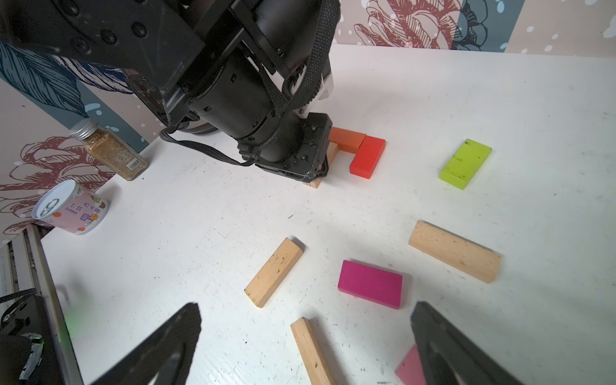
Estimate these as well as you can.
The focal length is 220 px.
Q: Where in the image can you see the lime block?
A: column 466, row 164
Q: At which pixel can you see a loose tan block, and how far away, in cm?
A: column 312, row 350, 19.3 centimetres
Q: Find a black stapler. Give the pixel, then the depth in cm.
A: I can't spot any black stapler.
Q: How far is it, along the gripper's heading, from the fingertips to the magenta block at pixel column 370, row 283, in cm? Tell me briefly.
A: That'd be 9.5 centimetres.
